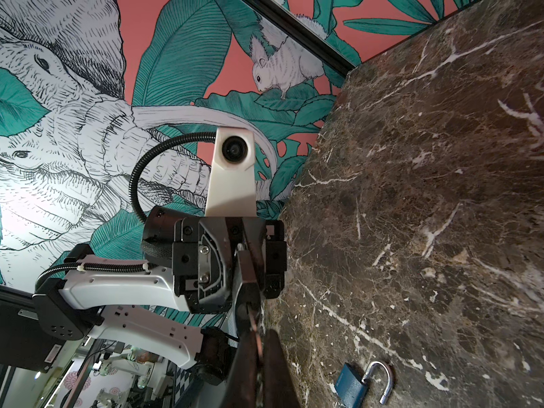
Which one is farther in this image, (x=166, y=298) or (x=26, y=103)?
(x=26, y=103)

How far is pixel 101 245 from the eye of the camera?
2.180 feet

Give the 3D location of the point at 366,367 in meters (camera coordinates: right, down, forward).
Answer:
(0.119, 0.195, 0.293)

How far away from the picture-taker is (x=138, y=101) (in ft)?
2.029

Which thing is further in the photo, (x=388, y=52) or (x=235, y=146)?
(x=388, y=52)

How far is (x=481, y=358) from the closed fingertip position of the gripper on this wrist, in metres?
0.234

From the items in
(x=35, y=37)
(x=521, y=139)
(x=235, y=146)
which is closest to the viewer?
(x=235, y=146)

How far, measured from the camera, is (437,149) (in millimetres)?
337

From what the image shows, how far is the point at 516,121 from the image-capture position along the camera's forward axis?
266mm

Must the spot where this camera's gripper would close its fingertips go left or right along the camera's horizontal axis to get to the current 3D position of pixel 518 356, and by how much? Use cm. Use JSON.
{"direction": "right", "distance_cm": 20.3}

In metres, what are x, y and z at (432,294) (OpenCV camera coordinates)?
(0.177, 0.094, 0.263)

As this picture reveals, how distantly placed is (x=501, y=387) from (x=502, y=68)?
1.075 ft

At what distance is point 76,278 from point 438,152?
536mm

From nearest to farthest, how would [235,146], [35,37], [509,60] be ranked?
[235,146]
[509,60]
[35,37]

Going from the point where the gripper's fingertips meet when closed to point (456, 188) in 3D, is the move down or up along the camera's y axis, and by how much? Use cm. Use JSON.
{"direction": "up", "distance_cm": 7.1}

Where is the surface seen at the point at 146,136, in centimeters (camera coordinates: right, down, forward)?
(-36.2, -18.1, 63.9)

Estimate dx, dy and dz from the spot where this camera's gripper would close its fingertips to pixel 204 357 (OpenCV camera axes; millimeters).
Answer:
(-128, 233, 347)

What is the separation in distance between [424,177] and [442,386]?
23.1cm

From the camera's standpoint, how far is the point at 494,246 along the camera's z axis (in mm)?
235

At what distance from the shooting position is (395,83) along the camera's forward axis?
485 mm

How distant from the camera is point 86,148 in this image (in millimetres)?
604

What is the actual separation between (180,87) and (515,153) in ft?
2.264

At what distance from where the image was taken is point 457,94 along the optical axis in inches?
13.55

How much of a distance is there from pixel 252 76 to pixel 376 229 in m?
0.553

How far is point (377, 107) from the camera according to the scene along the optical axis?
0.503 meters

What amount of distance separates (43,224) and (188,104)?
0.527m

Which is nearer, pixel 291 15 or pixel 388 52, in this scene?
pixel 388 52
